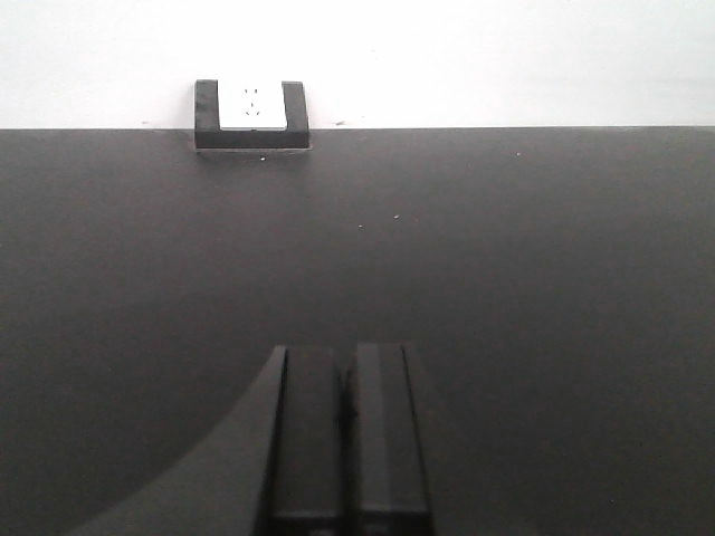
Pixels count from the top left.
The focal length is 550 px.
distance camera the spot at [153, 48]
72.5 centimeters
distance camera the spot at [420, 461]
8.2 centimeters
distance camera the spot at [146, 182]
61.0 centimeters
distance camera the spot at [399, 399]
9.6 centimeters
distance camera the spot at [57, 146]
69.1 centimeters
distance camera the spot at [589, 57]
84.5 centimeters
